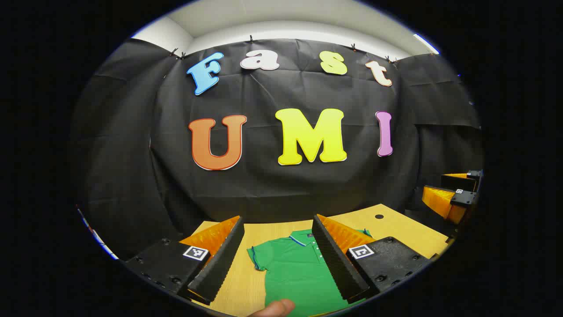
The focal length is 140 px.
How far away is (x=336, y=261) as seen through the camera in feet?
0.231

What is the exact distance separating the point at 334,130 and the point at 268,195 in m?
0.425

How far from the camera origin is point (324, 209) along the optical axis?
23.55 inches

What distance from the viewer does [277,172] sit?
1.875ft

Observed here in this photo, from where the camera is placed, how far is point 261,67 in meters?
0.516

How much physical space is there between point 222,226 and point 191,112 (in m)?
0.644

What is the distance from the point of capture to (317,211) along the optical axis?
0.596 m

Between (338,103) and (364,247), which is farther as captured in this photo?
(338,103)

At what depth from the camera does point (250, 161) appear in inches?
22.14

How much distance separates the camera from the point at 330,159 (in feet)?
1.898

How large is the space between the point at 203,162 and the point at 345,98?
29.34 inches

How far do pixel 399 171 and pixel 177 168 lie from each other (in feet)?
3.653

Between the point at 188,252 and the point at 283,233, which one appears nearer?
the point at 188,252

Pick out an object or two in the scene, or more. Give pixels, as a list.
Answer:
- plain wooden table (409, 235)

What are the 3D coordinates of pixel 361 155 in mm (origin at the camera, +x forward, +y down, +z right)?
(598, -37, 395)

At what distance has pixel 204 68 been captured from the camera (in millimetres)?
509

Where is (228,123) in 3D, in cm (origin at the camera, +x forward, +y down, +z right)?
(54.5, -18.8, -21.7)

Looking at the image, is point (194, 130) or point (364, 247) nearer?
point (364, 247)
